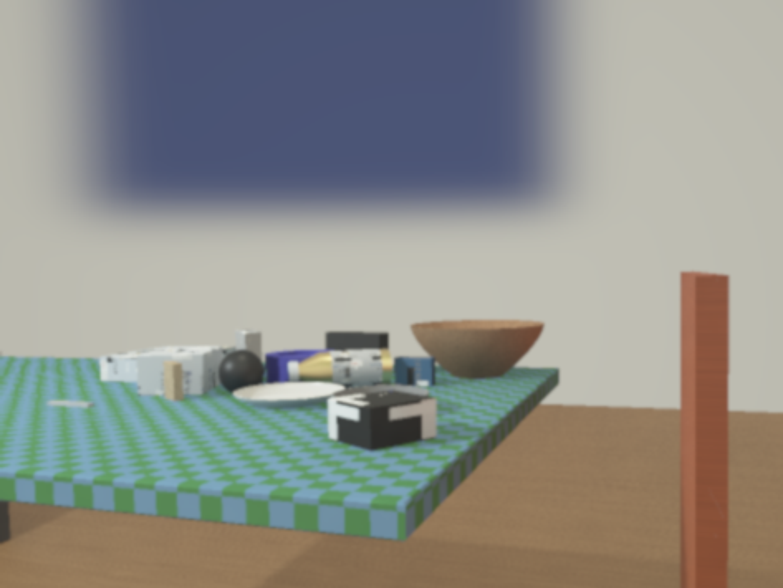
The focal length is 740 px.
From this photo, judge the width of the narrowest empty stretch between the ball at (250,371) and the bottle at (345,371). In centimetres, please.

4

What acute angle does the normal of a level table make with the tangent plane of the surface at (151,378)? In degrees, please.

0

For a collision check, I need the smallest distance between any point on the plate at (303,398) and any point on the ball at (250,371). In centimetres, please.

1

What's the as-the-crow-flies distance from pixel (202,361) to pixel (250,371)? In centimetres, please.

9

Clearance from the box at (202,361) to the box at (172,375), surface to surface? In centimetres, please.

2

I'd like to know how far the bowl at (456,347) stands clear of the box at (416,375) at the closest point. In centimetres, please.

3

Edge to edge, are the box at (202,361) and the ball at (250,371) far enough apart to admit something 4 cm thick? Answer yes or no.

no

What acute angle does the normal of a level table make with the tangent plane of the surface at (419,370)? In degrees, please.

0

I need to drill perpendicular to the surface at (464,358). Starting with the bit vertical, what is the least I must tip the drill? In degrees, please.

47

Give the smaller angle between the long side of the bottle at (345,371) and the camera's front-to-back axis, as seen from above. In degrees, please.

78

